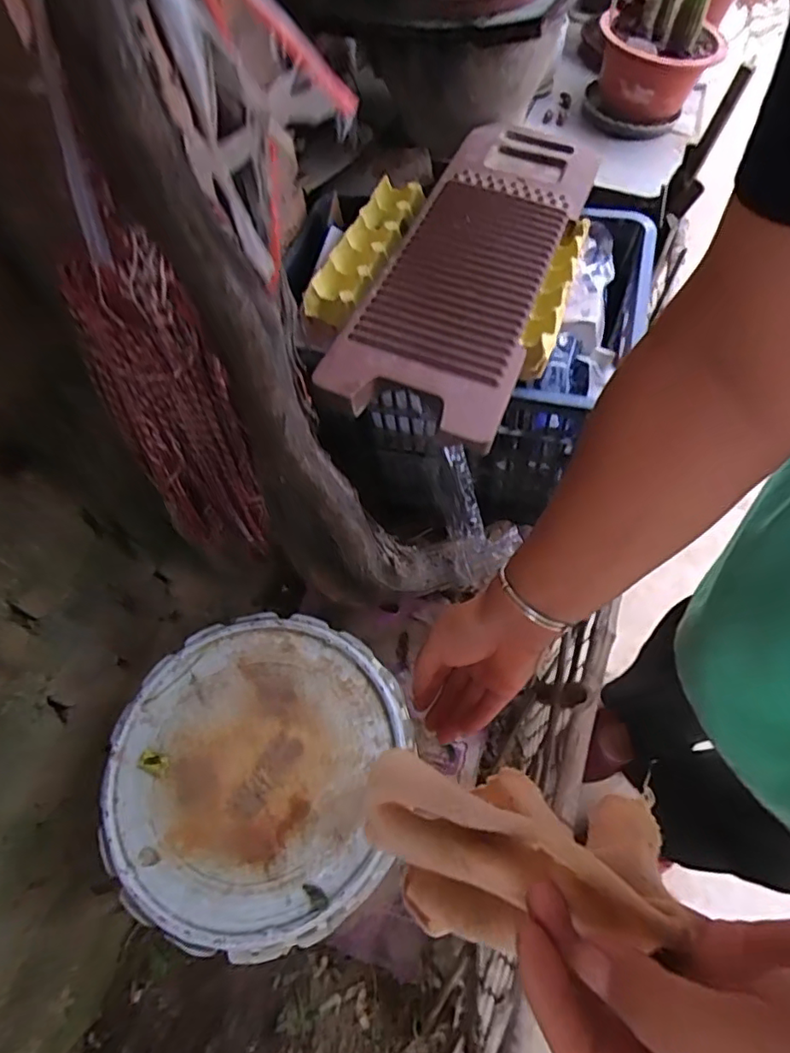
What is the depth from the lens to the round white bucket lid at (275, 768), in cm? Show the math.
Edges: (250, 615), (250, 966)
True size parallel to the image plane ≈ 35.4 cm
Size in the image = 966 - 615 = 351 px
Focal length ≈ 570 px
Depth = focal length × true size / size in the image = 570 × 35.4 / 351 = 57.5 cm
